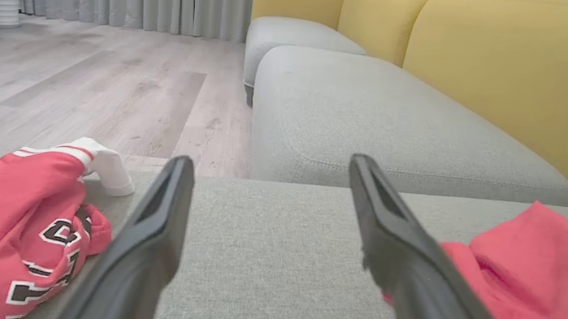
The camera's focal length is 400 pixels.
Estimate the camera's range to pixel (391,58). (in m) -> Approximately 1.754 meters.
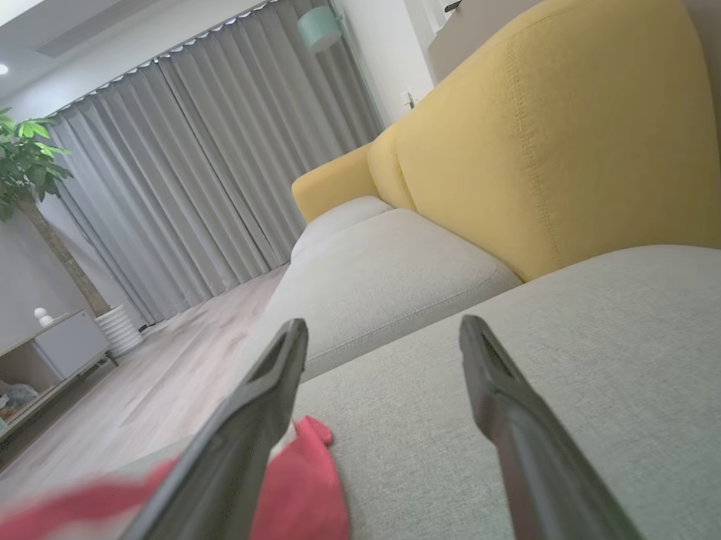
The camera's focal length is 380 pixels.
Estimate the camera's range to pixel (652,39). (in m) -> Approximately 0.483 meters.
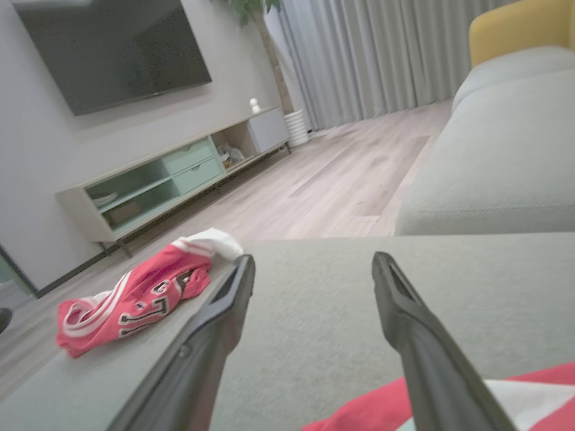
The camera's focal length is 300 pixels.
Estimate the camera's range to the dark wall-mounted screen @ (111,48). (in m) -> Approximately 2.130 meters.
